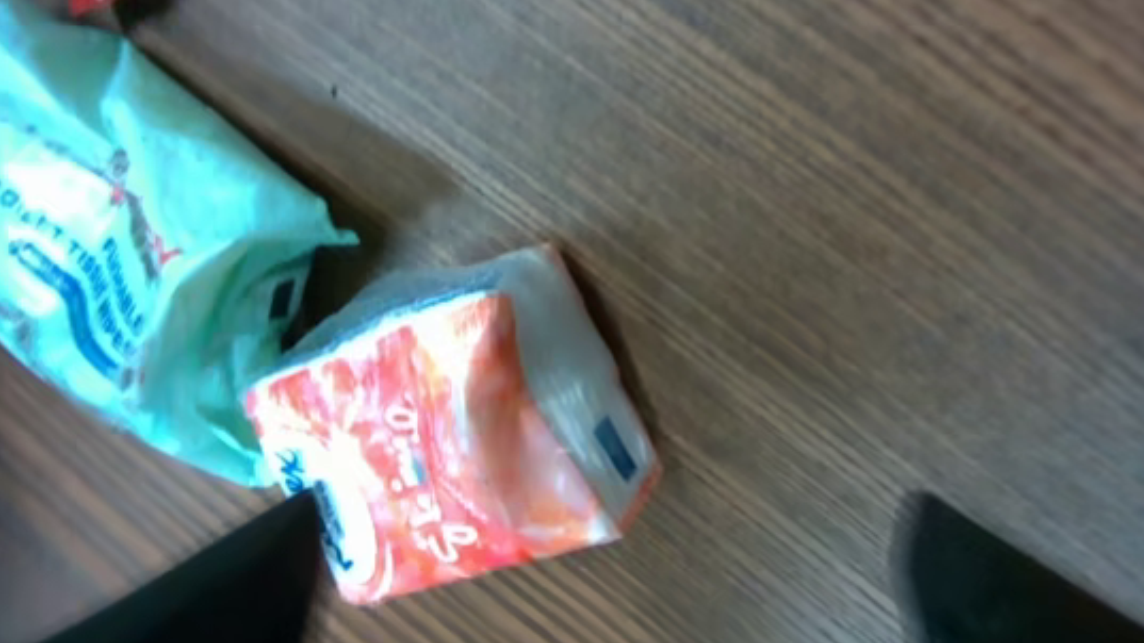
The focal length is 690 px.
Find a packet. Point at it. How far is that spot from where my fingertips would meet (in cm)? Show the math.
Where the fingertips would meet: at (613, 524), depth ≈ 9.5 cm
Packet: at (133, 233), depth ≈ 13.1 cm
Forward = object depth - fingertip depth = 13.1 - 9.5 = 3.6 cm
Right of the fingertips ≈ -9.2 cm
Down from the fingertips ≈ -4.2 cm
Total distance = √(forward² + right² + down²) = √(3.6² + (-9.2)² + (-4.2)²) = 10.7 cm
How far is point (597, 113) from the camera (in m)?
0.129
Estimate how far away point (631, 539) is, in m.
0.151
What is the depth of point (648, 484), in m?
0.133
